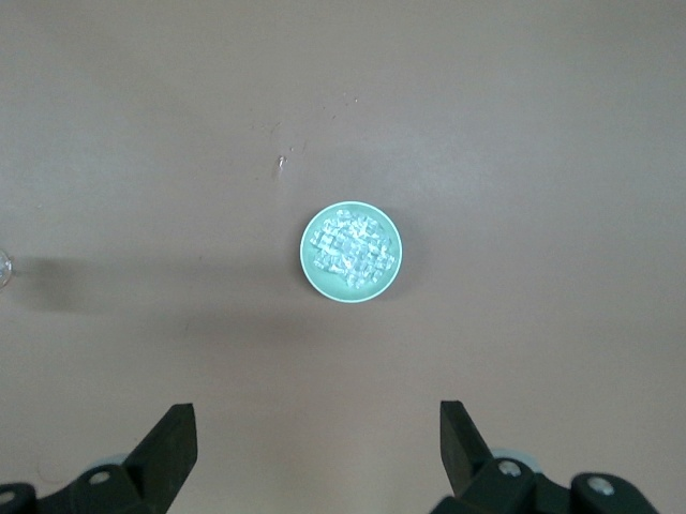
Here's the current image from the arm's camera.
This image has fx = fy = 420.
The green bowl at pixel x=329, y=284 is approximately 13.6 cm in width.
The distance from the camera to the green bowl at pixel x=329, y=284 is 57.8 cm.
